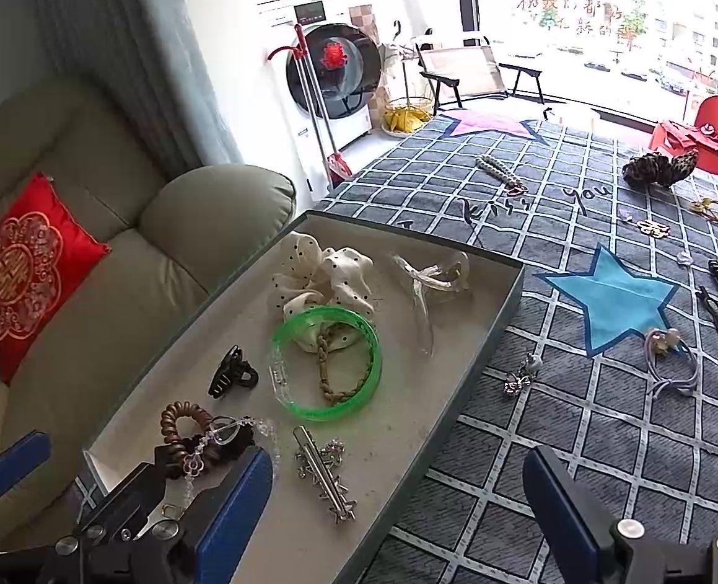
The z-distance from the camera to the small sparkly charm at (x=521, y=376) is 22.7 cm.
From the viewpoint of this photo, the shallow grey box at (x=506, y=307) is 23.4 cm away.
The silver hair clip at (x=323, y=481) is at a depth of 19.3 cm.
The direct distance between the leopard scrunchie at (x=661, y=168) and the shallow grey box at (x=506, y=307) works out to 33.5 cm.
Measured from the camera, the pearl clip at (x=500, y=171) is 41.8 cm away.
Comparing the checked bedspread at (x=686, y=456) with the surface at (x=338, y=35), the nearer to the camera is the checked bedspread at (x=686, y=456).
From the viewpoint of this photo, the dotted cream scrunchie at (x=320, y=276) is 28.5 cm away.
Measured in 3D, the distance from the dotted cream scrunchie at (x=320, y=276) to the surface at (x=146, y=243) is 60.7 cm.
